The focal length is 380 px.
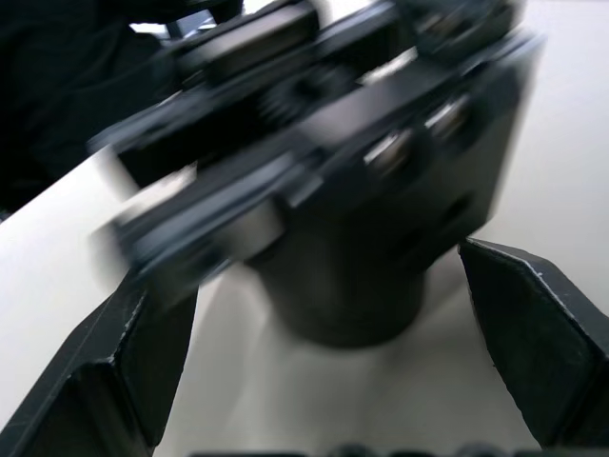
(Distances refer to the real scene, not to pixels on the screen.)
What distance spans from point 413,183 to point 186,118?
4.3cm

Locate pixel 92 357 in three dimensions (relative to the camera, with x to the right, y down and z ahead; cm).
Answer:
(-3.3, 2.0, 5.8)

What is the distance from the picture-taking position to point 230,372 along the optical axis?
97 millimetres

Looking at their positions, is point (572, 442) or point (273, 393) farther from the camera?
point (273, 393)

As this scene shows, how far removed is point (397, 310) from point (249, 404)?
42 mm

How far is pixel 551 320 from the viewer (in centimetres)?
6.4

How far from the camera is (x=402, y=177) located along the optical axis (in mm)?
62

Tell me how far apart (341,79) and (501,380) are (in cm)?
7.2

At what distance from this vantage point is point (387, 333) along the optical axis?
0.095 meters

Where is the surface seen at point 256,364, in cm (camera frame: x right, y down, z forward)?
(-1.3, 3.5, 9.7)

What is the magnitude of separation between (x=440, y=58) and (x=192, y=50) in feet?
0.152

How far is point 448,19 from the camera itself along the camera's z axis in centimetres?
6.7

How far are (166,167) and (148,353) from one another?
35 millimetres

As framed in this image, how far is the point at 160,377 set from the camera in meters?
0.071

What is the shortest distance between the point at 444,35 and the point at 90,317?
8.2 cm

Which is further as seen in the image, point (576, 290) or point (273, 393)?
point (273, 393)

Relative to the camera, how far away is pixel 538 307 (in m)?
0.067

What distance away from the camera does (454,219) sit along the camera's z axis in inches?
3.23

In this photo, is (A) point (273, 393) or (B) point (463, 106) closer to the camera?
(B) point (463, 106)

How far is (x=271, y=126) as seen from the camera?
67 mm

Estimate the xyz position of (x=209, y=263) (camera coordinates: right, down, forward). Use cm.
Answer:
(-1.5, 0.6, 6.0)
